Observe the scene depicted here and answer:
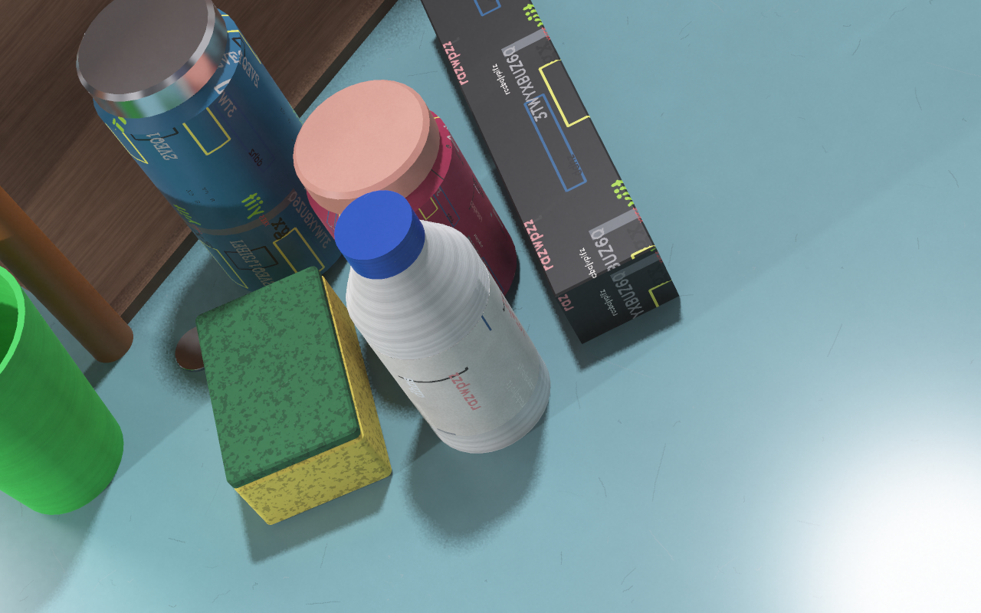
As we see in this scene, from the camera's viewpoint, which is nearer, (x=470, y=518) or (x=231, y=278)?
(x=470, y=518)

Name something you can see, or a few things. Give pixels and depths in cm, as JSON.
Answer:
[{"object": "bottle", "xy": [441, 325], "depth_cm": 72.5}]

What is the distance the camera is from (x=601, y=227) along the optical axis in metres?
0.789

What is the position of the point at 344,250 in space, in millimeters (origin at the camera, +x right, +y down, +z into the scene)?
(-52, -20, 710)

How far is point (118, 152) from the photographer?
94.8 centimetres

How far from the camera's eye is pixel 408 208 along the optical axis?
0.711m

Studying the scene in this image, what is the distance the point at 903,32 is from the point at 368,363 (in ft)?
0.870

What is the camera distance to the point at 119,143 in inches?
37.46

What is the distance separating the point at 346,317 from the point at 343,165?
0.331 feet

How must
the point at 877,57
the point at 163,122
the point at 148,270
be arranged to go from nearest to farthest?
the point at 163,122
the point at 877,57
the point at 148,270

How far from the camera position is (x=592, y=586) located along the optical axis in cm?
74.9

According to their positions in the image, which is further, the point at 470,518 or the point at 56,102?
the point at 56,102

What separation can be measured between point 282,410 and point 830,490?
21.7 cm

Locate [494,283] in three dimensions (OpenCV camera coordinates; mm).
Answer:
(2, -9, 754)

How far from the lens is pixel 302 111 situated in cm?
93.0

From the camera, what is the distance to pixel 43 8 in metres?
1.024

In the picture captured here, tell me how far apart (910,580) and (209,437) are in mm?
306

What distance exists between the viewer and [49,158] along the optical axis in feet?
3.156
